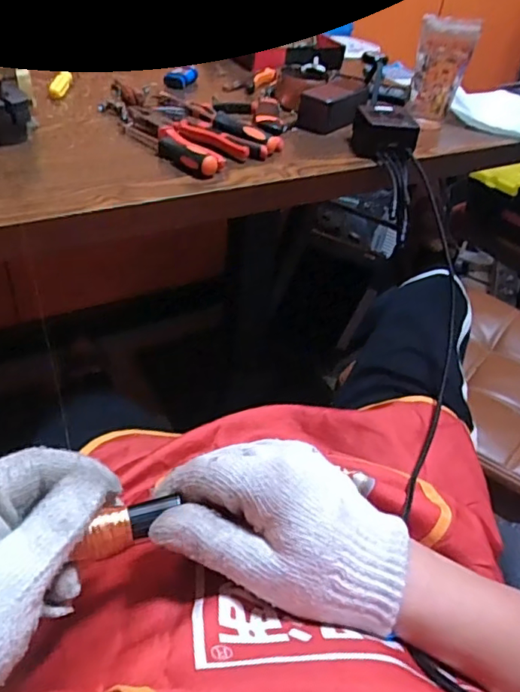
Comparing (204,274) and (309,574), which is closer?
(309,574)

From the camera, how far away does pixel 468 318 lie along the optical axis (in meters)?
0.887

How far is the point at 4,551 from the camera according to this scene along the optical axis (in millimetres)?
258

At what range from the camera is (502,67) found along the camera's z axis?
5.525ft

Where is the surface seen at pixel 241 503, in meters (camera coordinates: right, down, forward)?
(-0.010, 0.083, 0.291)

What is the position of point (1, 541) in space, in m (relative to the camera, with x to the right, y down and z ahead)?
(-0.124, 0.094, 0.265)

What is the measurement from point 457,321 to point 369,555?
64.1 cm

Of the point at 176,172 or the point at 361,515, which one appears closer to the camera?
the point at 361,515

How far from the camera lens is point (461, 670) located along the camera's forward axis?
300 millimetres

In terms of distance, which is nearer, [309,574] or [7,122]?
[309,574]

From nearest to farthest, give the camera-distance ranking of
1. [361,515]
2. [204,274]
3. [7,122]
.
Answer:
[361,515] → [7,122] → [204,274]

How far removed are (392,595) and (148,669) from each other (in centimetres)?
12.6

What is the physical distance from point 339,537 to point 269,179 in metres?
0.491

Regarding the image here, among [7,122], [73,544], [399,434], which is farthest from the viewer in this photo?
[7,122]

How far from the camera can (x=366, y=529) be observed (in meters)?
0.300

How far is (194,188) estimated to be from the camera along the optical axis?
2.143 feet

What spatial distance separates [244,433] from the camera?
58.7cm

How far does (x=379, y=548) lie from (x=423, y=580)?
3.2cm

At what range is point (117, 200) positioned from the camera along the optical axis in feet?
1.965

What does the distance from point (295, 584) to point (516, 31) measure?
1.828m

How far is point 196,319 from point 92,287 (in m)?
0.233

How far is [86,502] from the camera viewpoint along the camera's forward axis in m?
0.283

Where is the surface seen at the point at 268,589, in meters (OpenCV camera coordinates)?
(0.004, 0.125, 0.285)
